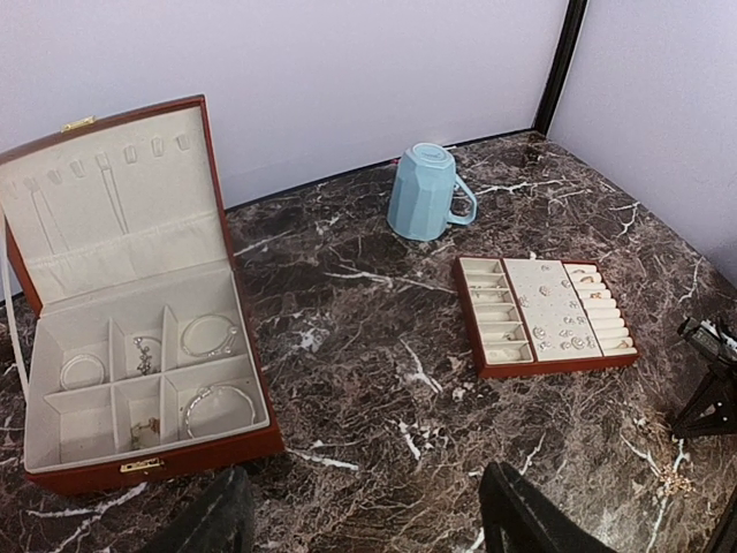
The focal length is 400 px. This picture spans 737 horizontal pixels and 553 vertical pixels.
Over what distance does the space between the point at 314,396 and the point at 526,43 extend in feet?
2.525

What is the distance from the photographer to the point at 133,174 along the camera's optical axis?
31.0 centimetres

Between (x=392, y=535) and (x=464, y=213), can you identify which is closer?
(x=392, y=535)

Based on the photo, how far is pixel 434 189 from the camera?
1.509ft

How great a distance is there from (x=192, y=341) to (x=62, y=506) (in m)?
0.220

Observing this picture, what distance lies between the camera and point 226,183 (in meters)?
0.528

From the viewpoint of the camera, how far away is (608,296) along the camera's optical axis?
0.441 metres

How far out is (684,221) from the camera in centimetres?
63.5

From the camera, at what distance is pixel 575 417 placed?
0.352 m

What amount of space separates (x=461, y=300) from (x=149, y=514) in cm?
39.1

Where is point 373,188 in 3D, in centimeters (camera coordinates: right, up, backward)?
(2.2, 13.7, -59.3)

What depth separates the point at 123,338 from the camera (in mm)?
368

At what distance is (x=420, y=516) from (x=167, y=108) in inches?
16.05

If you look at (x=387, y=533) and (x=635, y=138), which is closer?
(x=387, y=533)

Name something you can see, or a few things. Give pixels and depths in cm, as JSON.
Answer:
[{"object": "tray", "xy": [551, 369], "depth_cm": 38.0}, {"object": "open box", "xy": [150, 461], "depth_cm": 25.1}]

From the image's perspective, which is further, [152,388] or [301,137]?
[301,137]

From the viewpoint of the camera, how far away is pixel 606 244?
547 mm

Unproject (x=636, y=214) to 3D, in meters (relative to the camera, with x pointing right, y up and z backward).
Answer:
(0.530, 0.121, -0.621)
